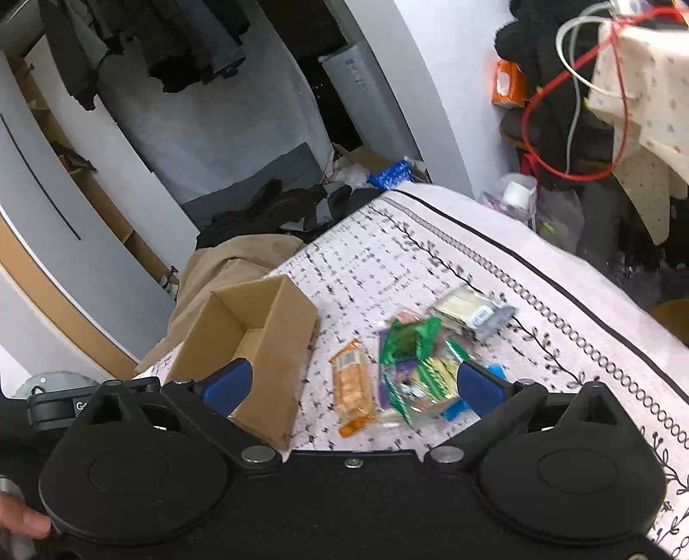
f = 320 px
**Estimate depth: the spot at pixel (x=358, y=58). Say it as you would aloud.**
forty-two inches

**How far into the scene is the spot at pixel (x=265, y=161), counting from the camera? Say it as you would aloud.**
seventy-three inches

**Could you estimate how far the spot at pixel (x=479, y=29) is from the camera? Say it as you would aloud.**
twenty-five inches

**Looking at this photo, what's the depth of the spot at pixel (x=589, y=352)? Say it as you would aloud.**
nine inches

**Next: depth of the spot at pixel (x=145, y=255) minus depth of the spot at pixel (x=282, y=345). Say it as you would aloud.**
fifty inches

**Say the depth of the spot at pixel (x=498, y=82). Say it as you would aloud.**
twenty-seven inches

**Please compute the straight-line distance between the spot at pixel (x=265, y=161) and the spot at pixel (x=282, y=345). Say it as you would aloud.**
seventy inches

